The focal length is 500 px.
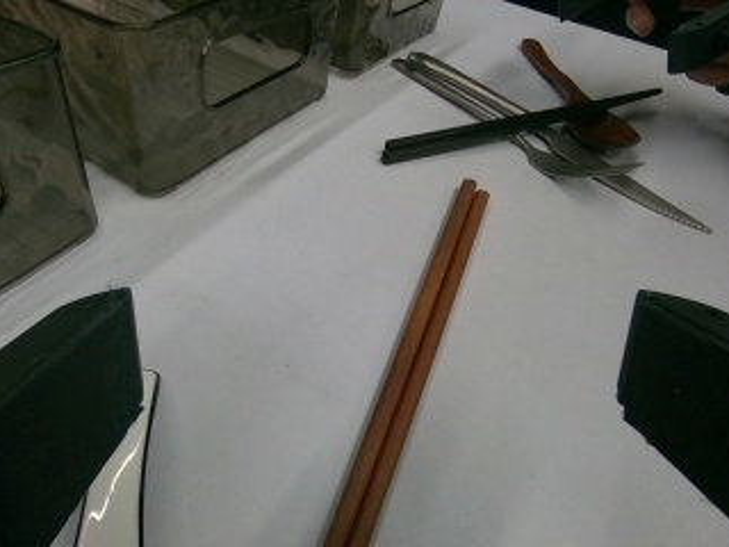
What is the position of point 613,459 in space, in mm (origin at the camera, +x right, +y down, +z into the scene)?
(86, 64, 175)

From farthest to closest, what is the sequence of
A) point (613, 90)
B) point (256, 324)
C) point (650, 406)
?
point (613, 90)
point (256, 324)
point (650, 406)

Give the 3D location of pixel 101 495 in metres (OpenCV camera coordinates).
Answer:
(-0.068, 0.057, 0.123)

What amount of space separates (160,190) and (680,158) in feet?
1.080

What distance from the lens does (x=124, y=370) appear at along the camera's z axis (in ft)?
0.254

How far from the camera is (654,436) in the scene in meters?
0.080

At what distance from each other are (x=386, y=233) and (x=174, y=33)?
0.397 ft

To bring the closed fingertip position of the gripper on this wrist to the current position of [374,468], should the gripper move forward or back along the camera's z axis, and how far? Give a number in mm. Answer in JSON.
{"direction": "forward", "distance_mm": 38}

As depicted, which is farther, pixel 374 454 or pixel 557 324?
pixel 557 324

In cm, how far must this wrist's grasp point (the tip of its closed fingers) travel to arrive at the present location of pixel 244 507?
7.5

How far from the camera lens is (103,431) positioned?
2.85 inches

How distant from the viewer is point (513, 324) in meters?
0.210

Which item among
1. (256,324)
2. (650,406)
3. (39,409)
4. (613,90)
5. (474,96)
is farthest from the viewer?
(613,90)

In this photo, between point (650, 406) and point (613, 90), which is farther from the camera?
point (613, 90)

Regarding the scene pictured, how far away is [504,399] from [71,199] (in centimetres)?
17.9

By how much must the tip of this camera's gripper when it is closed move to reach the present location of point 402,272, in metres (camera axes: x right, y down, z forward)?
(0.013, -0.008, 0.104)

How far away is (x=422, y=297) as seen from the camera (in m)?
0.203

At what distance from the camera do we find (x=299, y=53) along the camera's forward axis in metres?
0.277

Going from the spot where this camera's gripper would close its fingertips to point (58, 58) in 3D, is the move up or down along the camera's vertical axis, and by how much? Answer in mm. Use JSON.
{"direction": "up", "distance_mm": 76}

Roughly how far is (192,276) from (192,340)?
3.1 centimetres

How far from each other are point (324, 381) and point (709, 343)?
0.123 metres

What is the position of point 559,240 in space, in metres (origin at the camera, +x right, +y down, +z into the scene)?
(0.098, -0.017, 0.256)

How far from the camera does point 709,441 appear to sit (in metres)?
0.072

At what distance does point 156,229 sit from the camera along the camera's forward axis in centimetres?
20.7

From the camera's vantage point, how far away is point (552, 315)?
0.218 m

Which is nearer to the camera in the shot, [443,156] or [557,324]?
[557,324]
